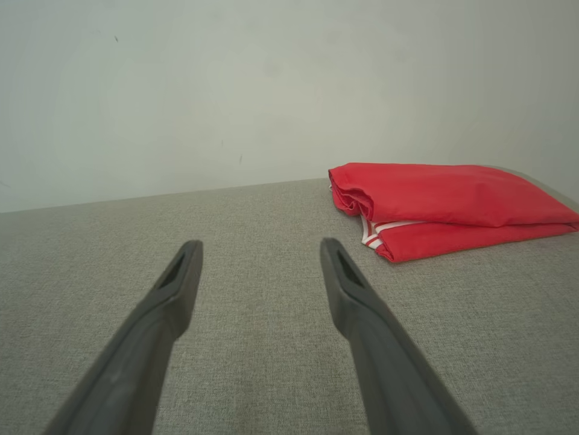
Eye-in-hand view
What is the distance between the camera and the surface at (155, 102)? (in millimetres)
531 millimetres.
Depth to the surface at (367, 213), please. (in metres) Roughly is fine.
0.28 metres.
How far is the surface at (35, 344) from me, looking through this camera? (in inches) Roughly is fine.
8 inches.
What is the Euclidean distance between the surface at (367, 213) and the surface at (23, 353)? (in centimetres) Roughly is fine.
30 centimetres.
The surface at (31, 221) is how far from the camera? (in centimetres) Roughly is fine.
41 centimetres.
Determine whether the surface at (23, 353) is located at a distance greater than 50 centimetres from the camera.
Nope.
